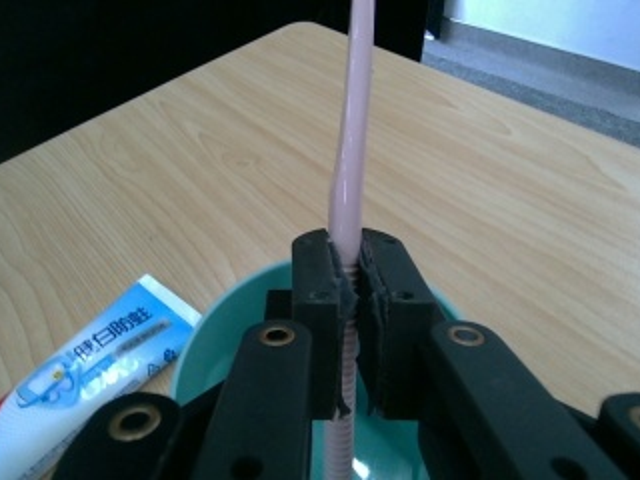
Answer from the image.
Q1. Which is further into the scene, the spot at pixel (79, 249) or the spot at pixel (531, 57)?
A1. the spot at pixel (531, 57)

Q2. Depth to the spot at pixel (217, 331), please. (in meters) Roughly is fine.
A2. approx. 0.14 m

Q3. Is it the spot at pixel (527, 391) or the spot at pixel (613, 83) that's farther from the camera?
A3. the spot at pixel (613, 83)

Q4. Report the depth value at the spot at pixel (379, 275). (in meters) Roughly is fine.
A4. approx. 0.09 m

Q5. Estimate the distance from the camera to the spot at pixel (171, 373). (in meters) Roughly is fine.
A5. approx. 0.23 m

